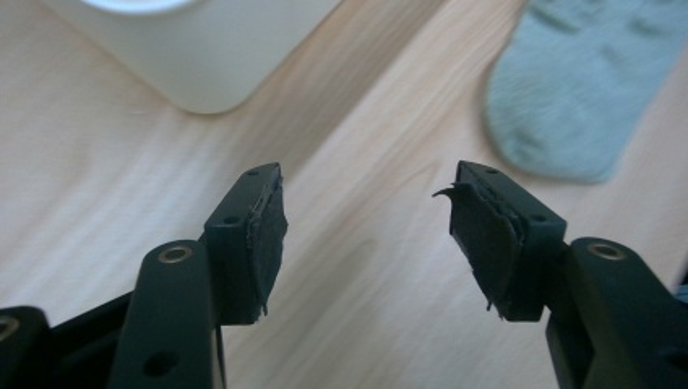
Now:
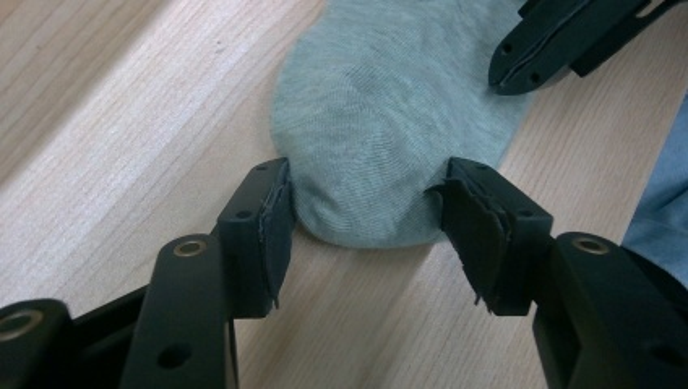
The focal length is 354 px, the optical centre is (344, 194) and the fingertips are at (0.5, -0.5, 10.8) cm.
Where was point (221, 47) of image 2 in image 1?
[450, 59]
